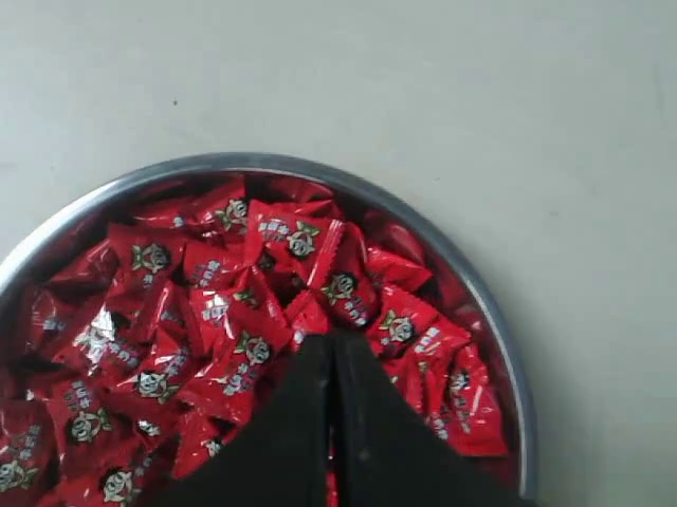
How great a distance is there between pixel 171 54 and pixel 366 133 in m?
0.106

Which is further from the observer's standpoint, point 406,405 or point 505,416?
point 505,416

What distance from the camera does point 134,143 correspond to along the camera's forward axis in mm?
257

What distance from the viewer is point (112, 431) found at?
0.713 ft

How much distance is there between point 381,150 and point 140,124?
0.121 meters

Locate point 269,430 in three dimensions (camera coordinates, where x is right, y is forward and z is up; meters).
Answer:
(-0.010, 0.077, -0.029)

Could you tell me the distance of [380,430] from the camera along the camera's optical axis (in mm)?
77

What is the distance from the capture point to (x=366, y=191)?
226 millimetres

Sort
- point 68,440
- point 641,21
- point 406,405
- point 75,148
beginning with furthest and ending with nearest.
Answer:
point 641,21
point 75,148
point 68,440
point 406,405

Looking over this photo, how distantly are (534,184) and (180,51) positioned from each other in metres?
0.193

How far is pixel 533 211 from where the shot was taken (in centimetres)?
26.9

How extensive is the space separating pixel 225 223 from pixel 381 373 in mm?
149

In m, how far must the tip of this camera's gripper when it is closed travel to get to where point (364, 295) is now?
0.115

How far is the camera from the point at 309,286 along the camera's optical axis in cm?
22.8

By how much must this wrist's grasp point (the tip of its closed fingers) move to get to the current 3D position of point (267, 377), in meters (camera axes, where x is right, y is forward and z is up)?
(-0.029, 0.098, -0.029)

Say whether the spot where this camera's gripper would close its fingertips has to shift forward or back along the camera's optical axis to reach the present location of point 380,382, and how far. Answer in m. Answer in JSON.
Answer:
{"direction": "back", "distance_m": 0.028}

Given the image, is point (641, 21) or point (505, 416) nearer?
point (505, 416)

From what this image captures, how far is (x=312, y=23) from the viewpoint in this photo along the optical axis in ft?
0.900

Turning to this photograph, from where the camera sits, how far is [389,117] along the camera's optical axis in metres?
0.270

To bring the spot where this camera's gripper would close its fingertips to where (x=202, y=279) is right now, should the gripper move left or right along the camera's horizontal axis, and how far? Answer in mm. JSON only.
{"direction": "left", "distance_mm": 59}

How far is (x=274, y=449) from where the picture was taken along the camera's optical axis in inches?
2.81

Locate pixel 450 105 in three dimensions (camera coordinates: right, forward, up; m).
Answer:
(0.059, 0.273, 0.066)

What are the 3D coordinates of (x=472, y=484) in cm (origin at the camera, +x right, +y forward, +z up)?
(1.6, 6.3, -3.1)

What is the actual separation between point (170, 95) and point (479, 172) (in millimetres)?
161

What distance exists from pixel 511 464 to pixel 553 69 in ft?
0.654

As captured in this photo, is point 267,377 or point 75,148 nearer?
point 267,377

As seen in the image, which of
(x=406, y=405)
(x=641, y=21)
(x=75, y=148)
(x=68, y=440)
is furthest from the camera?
(x=641, y=21)
